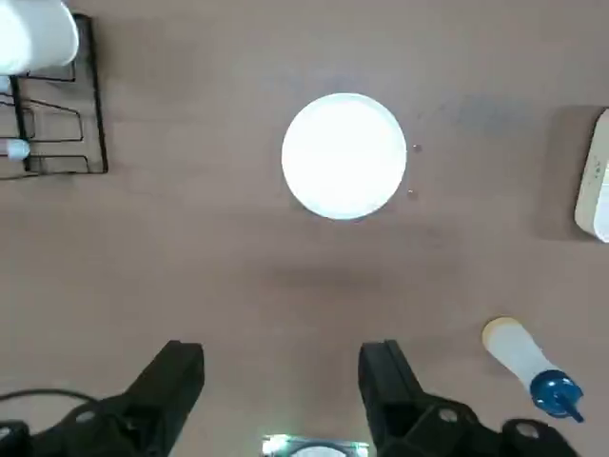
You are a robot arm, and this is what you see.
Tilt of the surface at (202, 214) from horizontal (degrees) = 0 deg
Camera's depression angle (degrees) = 77 deg
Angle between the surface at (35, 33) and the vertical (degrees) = 2 deg
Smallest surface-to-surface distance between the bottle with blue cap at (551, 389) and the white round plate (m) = 0.272 m
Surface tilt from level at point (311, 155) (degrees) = 4 deg
